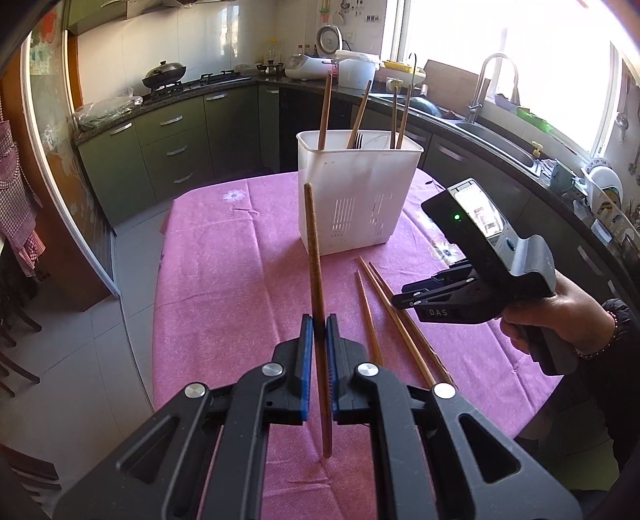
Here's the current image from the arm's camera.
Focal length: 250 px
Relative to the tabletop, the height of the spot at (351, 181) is 11.9 centimeters.
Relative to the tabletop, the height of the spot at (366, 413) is 16.7 centimeters.
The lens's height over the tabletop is 24.8 centimeters.
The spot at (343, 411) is 16.9 centimeters above the tabletop.
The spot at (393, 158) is 14.6 centimeters above the tabletop.
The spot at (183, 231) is 0.0 centimeters above the tabletop.
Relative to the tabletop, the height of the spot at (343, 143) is 14.2 centimeters.
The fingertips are 12.8 centimeters off the tabletop.
